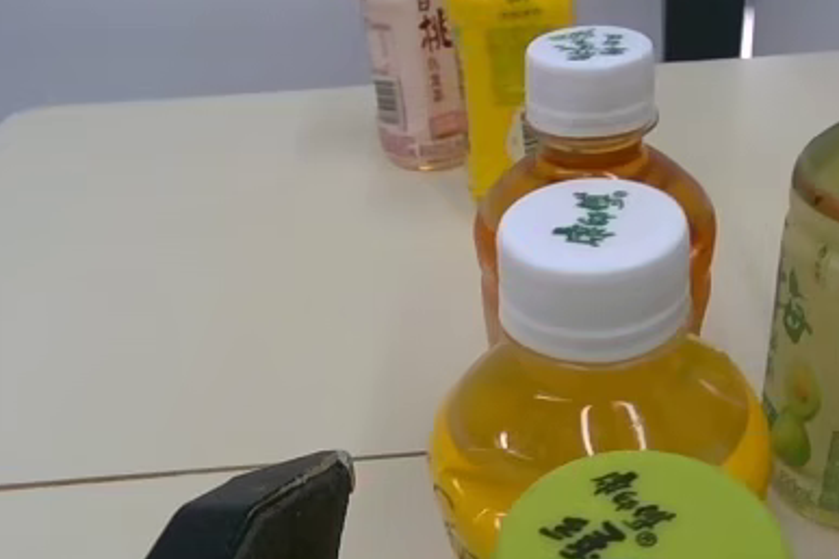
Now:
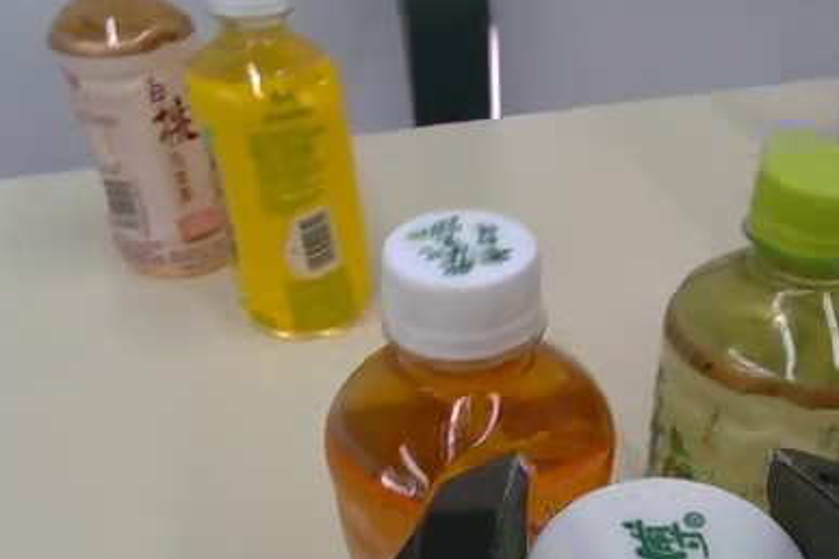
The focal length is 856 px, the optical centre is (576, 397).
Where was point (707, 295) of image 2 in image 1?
[831, 141]
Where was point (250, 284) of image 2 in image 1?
[477, 173]
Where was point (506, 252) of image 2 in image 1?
[627, 54]
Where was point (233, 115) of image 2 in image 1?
[476, 13]
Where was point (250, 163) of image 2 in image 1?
[485, 57]
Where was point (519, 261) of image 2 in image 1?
[635, 59]
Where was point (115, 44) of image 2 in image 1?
out of view
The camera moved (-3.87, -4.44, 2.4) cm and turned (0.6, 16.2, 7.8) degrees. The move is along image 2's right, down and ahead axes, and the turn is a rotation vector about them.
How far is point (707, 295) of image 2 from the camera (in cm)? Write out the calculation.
Same point in image 1: (831, 141)
Lens distortion: small
With the camera's turn undone = (831, 141) rotated by (-0.6, -16.2, -7.8) degrees = (548, 145)
Disparity in x = 548 − 707 = -159 px
Pixels from centre = 548 − 576 = -28 px
Depth = (focal length × move right − pixels from centre × move ahead) / disparity = (856 × (-3.87) − (-28) × 2.4) / (-159) = (-3312.72 − (-67.2)) / (-159) = -3245.52 / (-159) = 20.4 cm
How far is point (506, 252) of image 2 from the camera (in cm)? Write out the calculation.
Same point in image 1: (627, 54)
Lens distortion: small
With the camera's turn undone = (627, 54) rotated by (-0.6, -16.2, -7.8) degrees = (334, 67)
Disparity in y = 67 − 252 = -185 px
Pixels from centre = 67 − 397 = -330 px
Depth = (focal length × move down − pixels from centre × move ahead) / disparity = (856 × (-4.44) − (-330) × 2.4) / (-185) = (-3800.64 − (-792)) / (-185) = -3008.64 / (-185) = 16.3 cm
